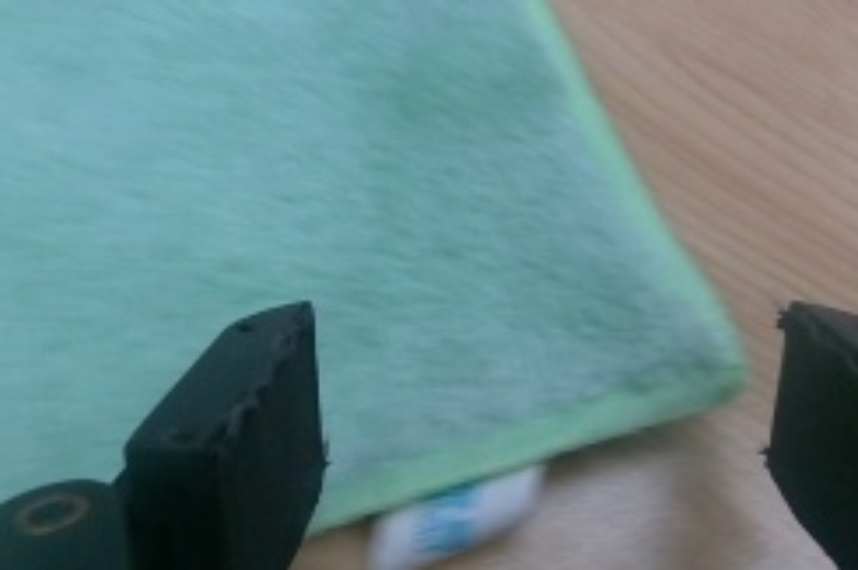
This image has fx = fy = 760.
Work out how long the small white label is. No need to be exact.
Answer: 3 cm
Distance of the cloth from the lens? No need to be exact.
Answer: 14 cm
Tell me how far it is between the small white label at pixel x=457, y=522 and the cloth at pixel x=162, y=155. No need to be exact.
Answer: 9 cm
